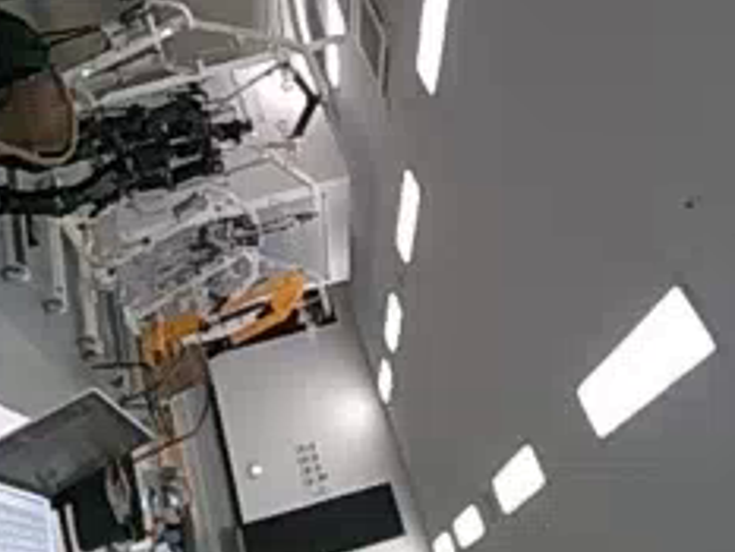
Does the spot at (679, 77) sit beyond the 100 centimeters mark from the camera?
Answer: Yep
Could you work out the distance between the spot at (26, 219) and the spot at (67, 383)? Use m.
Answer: 0.991 meters
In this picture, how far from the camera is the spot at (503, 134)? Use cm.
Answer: 382.7 centimeters
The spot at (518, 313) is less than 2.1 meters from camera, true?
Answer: Nope
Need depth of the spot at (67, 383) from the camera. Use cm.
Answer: 384.8 centimeters
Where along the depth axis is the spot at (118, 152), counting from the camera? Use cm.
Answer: 313.0 centimeters
